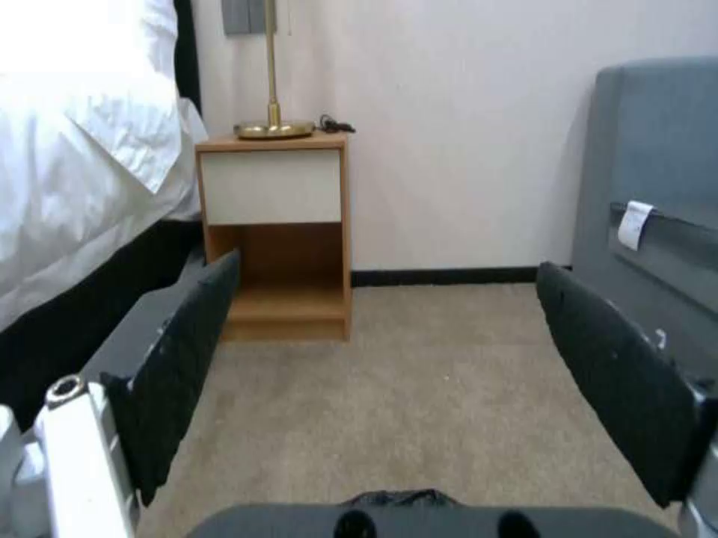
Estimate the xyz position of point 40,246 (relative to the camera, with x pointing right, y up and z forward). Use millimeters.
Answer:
(-450, 22, 505)

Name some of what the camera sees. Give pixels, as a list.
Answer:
- black bag (396, 497)

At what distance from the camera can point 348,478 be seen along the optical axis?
0.69 m

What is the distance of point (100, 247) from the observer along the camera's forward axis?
629mm

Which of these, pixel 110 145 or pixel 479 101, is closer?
pixel 110 145

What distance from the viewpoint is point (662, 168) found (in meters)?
1.11

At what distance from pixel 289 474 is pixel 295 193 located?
0.52 meters

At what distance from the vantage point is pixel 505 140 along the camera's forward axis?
49.78 inches

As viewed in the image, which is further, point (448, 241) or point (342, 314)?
point (448, 241)

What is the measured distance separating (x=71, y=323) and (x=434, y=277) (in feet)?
3.57

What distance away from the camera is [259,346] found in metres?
1.06

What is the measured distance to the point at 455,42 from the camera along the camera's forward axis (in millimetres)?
1197

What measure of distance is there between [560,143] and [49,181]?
1384 millimetres

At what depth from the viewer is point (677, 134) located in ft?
3.57

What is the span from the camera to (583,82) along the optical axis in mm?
1216

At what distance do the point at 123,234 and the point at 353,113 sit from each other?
2.592ft

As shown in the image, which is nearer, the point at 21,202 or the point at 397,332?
the point at 21,202

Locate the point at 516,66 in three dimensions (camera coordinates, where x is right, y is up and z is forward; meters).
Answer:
(0.518, 0.503, 1.209)
